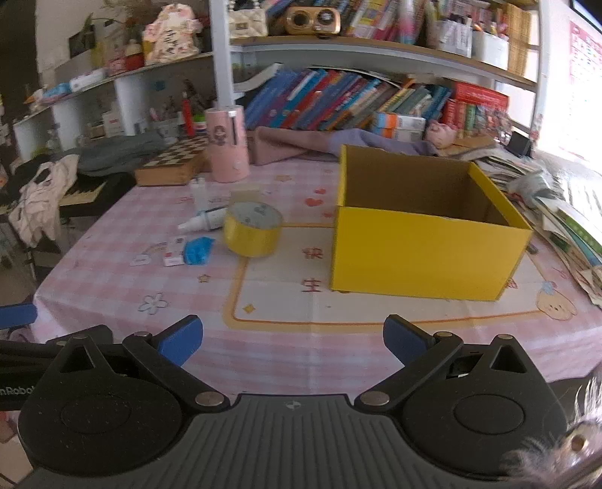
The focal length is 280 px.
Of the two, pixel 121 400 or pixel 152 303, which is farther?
pixel 152 303

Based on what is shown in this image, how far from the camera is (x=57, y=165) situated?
62.1 cm

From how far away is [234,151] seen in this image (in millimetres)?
560

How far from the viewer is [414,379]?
0.202 ft

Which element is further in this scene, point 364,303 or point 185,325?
point 364,303

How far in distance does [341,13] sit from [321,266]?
2.311 feet

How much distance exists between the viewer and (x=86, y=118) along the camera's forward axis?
940 mm

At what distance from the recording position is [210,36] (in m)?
0.618

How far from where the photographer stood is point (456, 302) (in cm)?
31.6

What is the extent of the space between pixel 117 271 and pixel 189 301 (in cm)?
15.4

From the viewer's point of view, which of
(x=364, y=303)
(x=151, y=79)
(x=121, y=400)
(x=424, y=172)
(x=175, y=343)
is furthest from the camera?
(x=151, y=79)

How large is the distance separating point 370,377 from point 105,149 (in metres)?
0.896

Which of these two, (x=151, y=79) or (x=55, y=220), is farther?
(x=151, y=79)

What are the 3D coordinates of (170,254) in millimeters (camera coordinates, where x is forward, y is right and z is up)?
(384, -177, -6)

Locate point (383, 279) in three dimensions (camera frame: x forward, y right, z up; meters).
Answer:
(0.317, 0.108, -0.033)

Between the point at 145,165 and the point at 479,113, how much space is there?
0.952 meters

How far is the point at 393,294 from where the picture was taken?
1.084 feet

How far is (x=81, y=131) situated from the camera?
0.933 meters

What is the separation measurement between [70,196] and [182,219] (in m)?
0.447

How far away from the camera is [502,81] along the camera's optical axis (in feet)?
1.906

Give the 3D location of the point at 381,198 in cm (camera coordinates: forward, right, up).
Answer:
(47.6, 16.0, 9.3)

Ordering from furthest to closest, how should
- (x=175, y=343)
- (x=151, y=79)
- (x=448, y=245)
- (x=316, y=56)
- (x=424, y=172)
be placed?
(x=151, y=79), (x=316, y=56), (x=424, y=172), (x=448, y=245), (x=175, y=343)

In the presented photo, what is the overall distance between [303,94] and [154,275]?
25.33 inches
